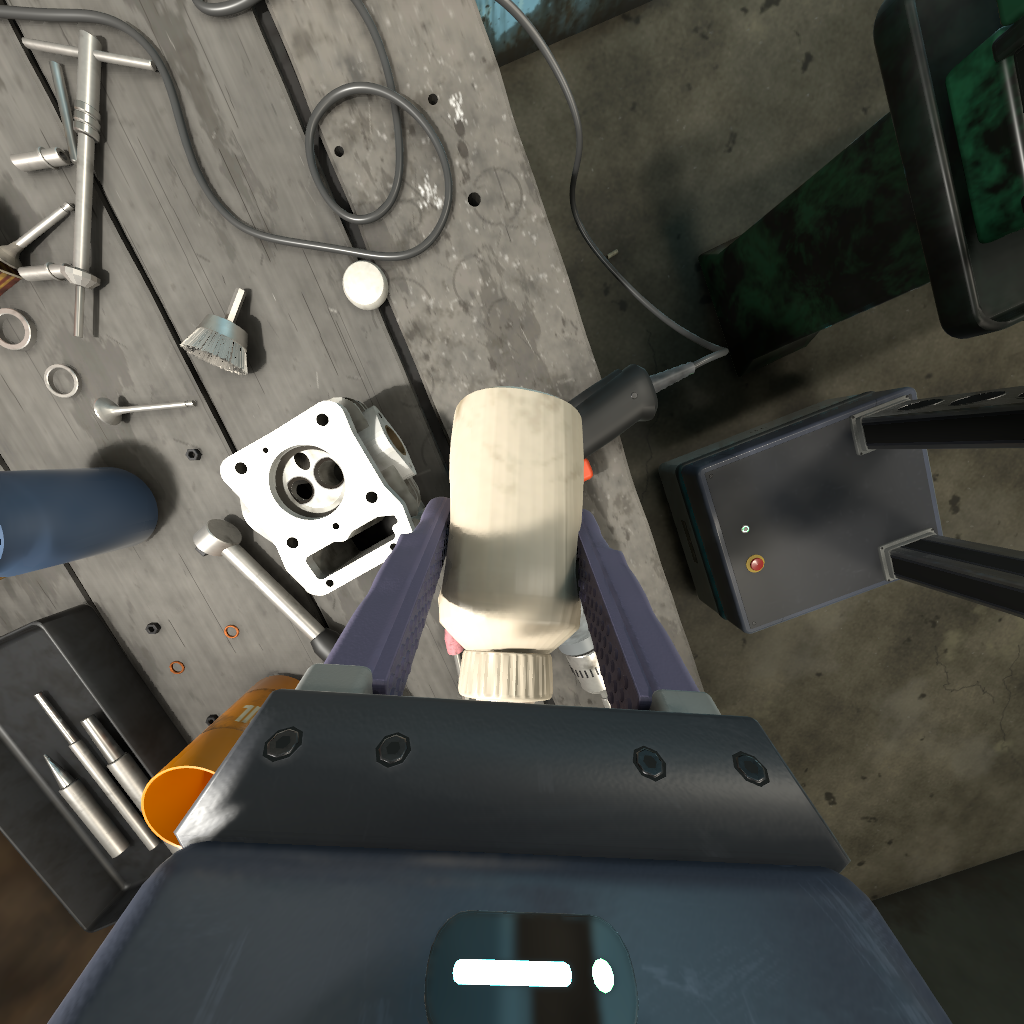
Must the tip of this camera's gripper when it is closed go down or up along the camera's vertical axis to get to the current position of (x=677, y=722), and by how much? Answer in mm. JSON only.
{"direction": "down", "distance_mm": 31}

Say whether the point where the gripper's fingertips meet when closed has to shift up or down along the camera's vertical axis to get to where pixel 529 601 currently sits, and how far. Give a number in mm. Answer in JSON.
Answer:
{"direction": "down", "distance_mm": 27}

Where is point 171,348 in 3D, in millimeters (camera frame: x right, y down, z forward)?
(-295, -141, 310)

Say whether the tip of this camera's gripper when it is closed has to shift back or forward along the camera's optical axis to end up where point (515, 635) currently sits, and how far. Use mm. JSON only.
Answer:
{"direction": "back", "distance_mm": 47}

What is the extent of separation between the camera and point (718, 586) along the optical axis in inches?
39.57

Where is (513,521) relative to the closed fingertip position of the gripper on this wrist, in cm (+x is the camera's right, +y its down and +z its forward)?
(0.1, 0.0, -4.0)

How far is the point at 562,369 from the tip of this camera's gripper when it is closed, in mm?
206

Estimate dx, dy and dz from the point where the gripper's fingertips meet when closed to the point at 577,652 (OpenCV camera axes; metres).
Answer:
(0.057, 0.118, 0.142)

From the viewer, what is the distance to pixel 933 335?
43.13 inches

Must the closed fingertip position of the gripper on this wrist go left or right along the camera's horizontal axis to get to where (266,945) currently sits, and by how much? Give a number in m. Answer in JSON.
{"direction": "left", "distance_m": 0.022}

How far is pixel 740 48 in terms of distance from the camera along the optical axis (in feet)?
3.157

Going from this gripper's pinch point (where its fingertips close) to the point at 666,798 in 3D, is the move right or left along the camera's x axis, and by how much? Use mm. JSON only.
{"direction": "right", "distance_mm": 21}

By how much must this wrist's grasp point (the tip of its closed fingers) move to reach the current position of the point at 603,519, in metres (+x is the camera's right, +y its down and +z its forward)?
(0.089, 0.004, 0.176)

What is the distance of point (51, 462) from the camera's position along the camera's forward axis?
0.323 meters

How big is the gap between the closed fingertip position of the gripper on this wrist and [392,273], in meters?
0.267

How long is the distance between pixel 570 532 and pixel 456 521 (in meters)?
0.043

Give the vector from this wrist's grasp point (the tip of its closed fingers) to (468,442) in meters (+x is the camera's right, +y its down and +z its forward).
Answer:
(-0.017, -0.031, -0.024)

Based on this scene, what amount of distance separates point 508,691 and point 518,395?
112 millimetres

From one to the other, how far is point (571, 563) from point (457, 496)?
0.163 ft

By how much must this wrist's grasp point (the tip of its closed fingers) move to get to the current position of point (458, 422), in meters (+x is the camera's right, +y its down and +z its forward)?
(-0.022, -0.042, -0.014)
